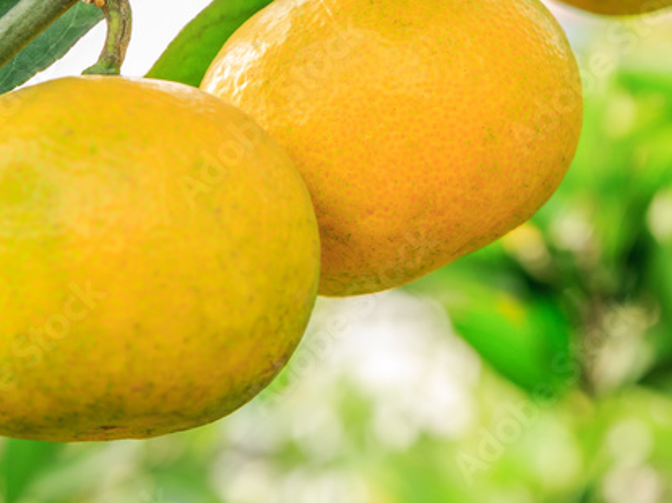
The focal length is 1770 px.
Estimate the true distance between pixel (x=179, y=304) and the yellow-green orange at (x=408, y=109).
2.1 inches
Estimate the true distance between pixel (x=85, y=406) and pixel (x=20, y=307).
0.7 inches
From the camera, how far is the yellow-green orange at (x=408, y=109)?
10.9 inches
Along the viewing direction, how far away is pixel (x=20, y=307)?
9.4 inches
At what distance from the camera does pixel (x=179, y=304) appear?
9.6 inches
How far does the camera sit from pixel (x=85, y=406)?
9.7 inches
